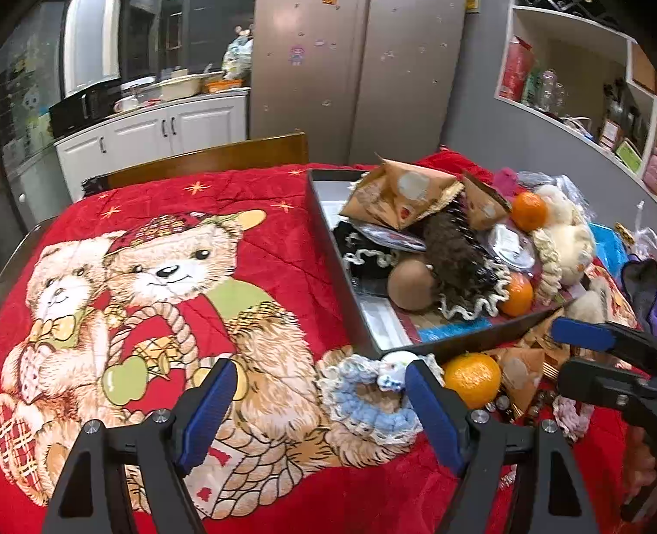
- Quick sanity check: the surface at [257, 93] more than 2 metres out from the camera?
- No
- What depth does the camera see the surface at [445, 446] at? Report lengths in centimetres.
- 6.5 centimetres
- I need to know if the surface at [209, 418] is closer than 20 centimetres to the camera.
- Yes
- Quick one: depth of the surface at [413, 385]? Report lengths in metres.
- 0.101 metres
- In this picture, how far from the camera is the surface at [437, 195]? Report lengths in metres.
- 0.177 metres
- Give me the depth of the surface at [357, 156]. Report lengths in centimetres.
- 115.2 centimetres
